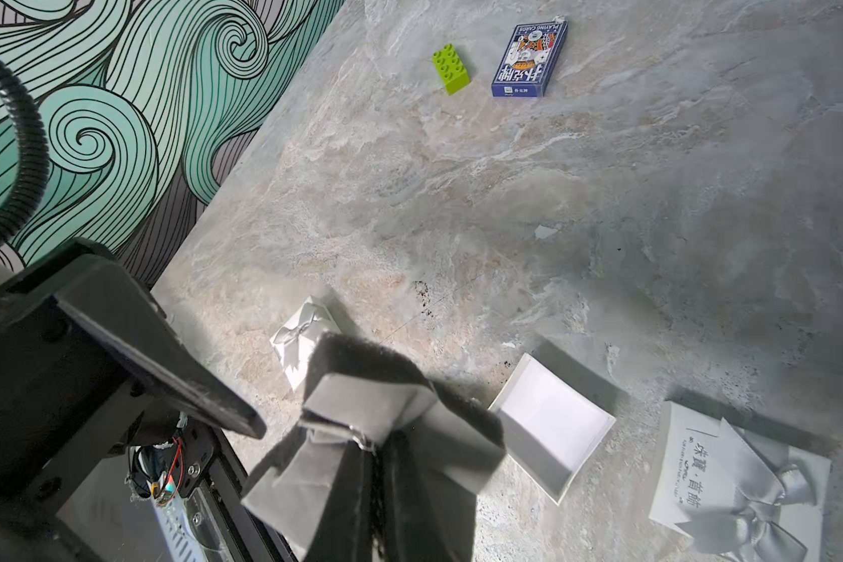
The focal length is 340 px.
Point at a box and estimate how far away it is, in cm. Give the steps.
Pixel: (555, 427)
Endpoints: (516, 462), (572, 388)
Apparent size = √((572 − 516)² + (462 − 388)²) = 93 px
Actual size ≈ 7.5 cm
Depth = focal length × actual size ÷ apparent size = 340 × 7.5 ÷ 93 = 27.4 cm
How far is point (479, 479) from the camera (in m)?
0.10
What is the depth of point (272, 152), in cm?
62.1
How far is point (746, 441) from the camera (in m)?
0.23
